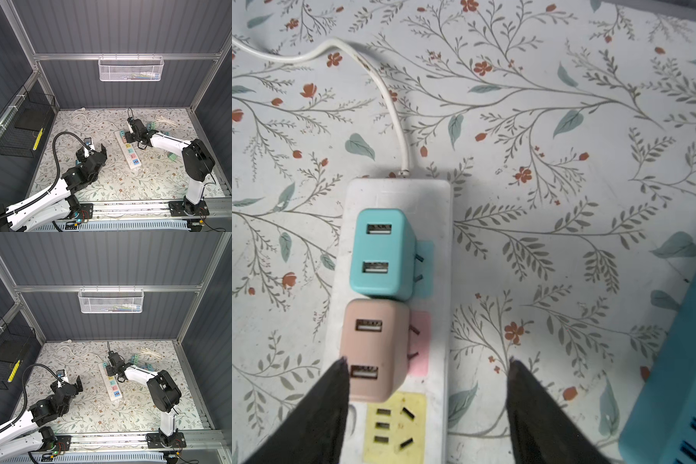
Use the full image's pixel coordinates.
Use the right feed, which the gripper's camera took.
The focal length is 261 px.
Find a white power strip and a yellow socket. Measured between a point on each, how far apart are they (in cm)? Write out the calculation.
White power strip: pixel (438, 281), depth ≈ 16.5 cm
Yellow socket: pixel (394, 428), depth ≈ 14.6 cm
Offset across the image ≈ 7.8 cm
Depth offset = 16.5 − 14.6 = 1.9 cm
Total distance = √(offset across the image² + depth offset²) = √(7.8² + 1.9²) = 8.0 cm
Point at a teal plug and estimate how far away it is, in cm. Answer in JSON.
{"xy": [382, 254], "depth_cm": 12.5}
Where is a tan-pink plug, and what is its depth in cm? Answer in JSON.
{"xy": [372, 344], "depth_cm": 11.6}
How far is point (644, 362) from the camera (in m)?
0.171
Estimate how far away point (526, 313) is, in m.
0.184
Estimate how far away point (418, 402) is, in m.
0.149
